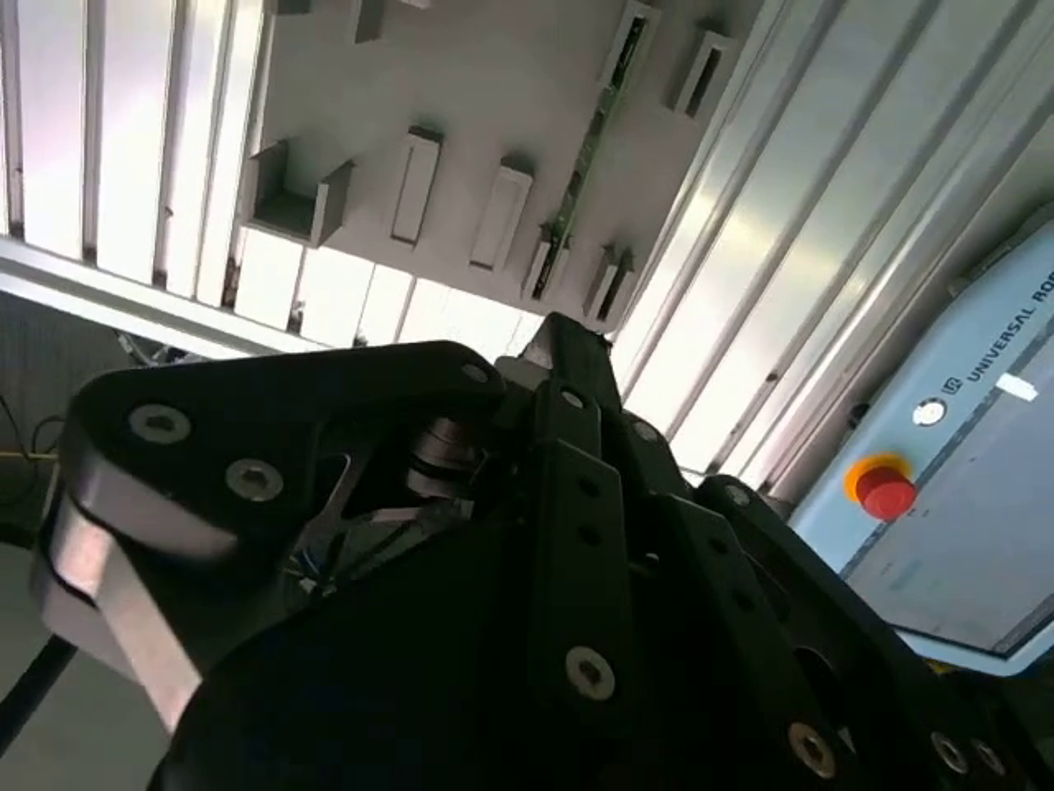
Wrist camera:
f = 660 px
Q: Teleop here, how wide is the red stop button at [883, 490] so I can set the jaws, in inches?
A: 1.2 inches
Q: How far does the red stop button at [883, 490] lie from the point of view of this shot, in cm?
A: 35.5 centimetres
